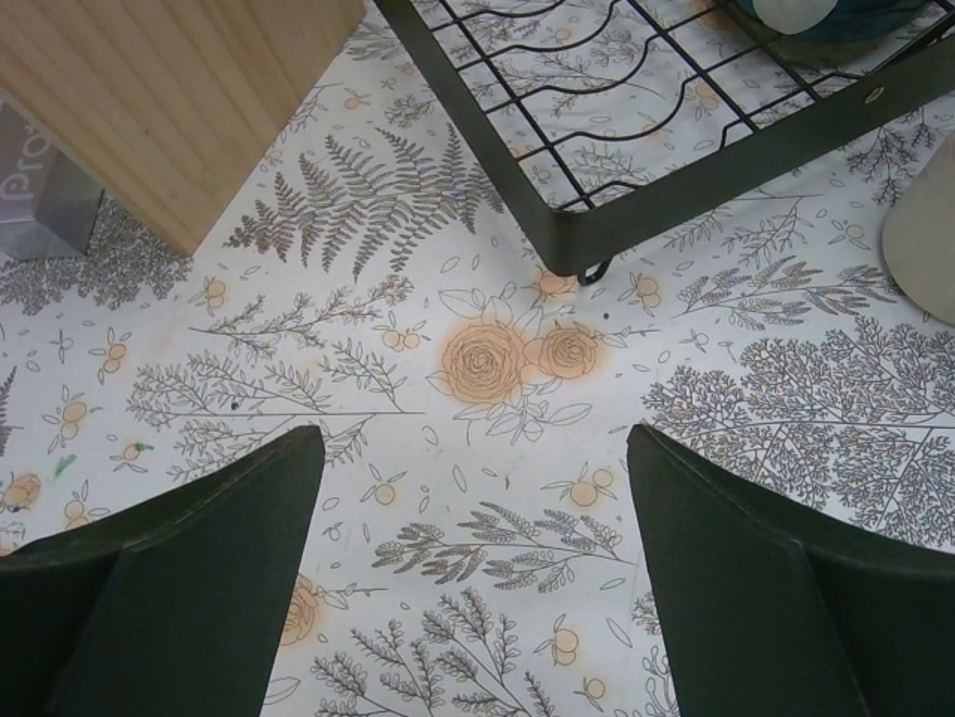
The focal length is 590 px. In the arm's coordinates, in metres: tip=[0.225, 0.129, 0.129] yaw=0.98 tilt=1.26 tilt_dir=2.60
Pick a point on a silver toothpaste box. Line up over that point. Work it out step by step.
Silver toothpaste box: pixel (48, 194)
Spot straight below the gripper: (509, 508)
Gap right in the picture ≈ -0.242 m
Gap up in the picture ≈ 0.159 m
Picture right, in the arm's axes = (cos(yaw), sin(yaw)) = (cos(0.98), sin(0.98)) = (0.557, 0.830)
Picture up, in the arm's axes = (-sin(yaw), cos(yaw)) = (-0.830, 0.557)
Move = gap right × picture right + gap up × picture up = -0.242 × (0.557, 0.830) + 0.159 × (-0.830, 0.557) = (-0.267, -0.112) m
New position = tip + move = (0.225, 0.129) + (-0.267, -0.112) = (-0.042, 0.017) m
Length of the move = √((-0.267)² + (-0.112)²) = 0.290 m
Lined up before moving (within 0.02 m)? 0.290 ≥ 0.02, so no
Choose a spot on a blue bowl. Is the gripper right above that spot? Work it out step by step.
Blue bowl: pixel (846, 29)
Spot straight below the gripper: (509, 508)
Gap right in the picture ≈ 0.174 m
Gap up in the picture ≈ 0.225 m
Picture right, in the arm's axes = (cos(yaw), sin(yaw)) = (cos(0.98), sin(0.98)) = (0.557, 0.830)
Picture up, in the arm's axes = (-sin(yaw), cos(yaw)) = (-0.830, 0.557)
Move = gap right × picture right + gap up × picture up = 0.174 × (0.557, 0.830) + 0.225 × (-0.830, 0.557) = (-0.090, 0.270) m
New position = tip + move = (0.225, 0.129) + (-0.090, 0.270) = (0.135, 0.399) m
Length of the move = √((-0.090)² + 0.270²) = 0.285 m
Lined up (within 0.02 m)? 0.285 ≥ 0.02, so no
